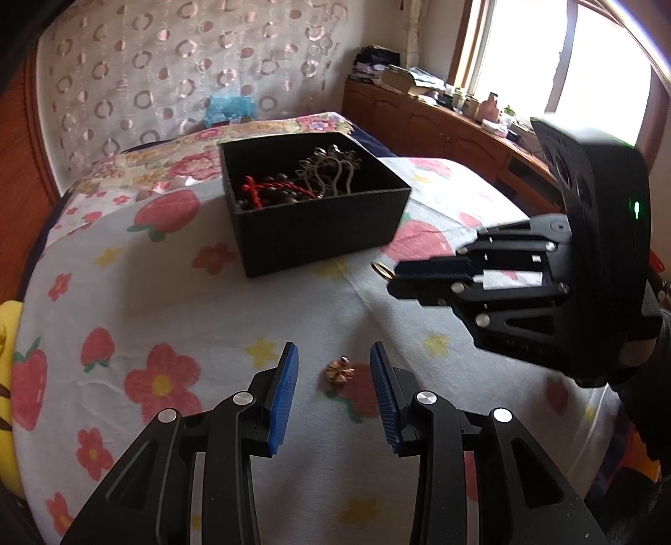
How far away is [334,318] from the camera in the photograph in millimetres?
165

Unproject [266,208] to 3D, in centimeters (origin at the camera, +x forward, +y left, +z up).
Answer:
(13.6, 3.9, 4.3)

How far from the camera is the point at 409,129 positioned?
1.411 m

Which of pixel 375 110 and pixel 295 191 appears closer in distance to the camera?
pixel 295 191

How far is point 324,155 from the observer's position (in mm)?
225

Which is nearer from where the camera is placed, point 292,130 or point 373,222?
point 373,222

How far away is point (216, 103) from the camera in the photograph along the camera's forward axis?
4.517 feet

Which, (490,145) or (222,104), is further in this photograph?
(222,104)

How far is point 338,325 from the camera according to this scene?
16.2 cm

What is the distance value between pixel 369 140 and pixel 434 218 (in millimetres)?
1069

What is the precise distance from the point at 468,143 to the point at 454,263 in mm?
1376

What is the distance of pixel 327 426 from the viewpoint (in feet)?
0.398

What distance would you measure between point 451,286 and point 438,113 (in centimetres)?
154.6

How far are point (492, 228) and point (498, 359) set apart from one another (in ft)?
0.318

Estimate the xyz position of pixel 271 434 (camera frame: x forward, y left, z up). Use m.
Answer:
(0.067, 0.019, -0.045)

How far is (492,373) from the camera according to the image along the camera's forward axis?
0.496 feet

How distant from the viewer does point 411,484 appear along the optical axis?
10.3 centimetres

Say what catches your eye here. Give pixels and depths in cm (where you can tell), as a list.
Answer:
- flowered quilt (176, 155): 86.4 cm
- low wooden cabinet (440, 130): 121.6 cm
- bed (139, 302): 14.7 cm
- window (587, 63)
- curtain (168, 76)
